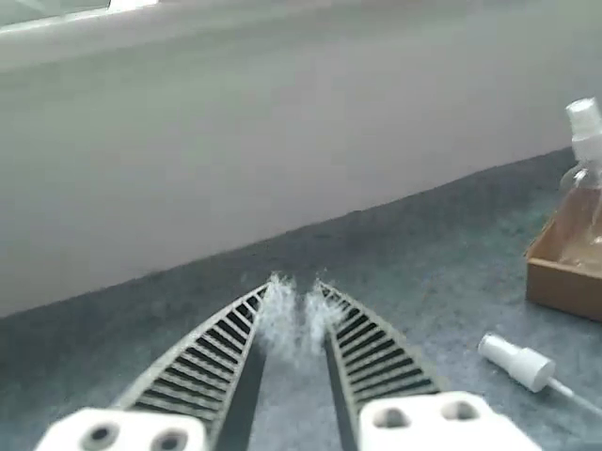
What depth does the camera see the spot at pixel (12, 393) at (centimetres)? 35.9 centimeters
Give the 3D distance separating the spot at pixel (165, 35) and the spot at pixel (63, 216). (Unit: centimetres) 20.4 centimeters
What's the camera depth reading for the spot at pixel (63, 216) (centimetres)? 42.5 centimeters
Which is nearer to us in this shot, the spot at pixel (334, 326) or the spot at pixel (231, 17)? the spot at pixel (334, 326)
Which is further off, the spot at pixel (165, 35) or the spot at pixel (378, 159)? the spot at pixel (378, 159)
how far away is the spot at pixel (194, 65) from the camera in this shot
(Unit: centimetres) 40.8 centimeters
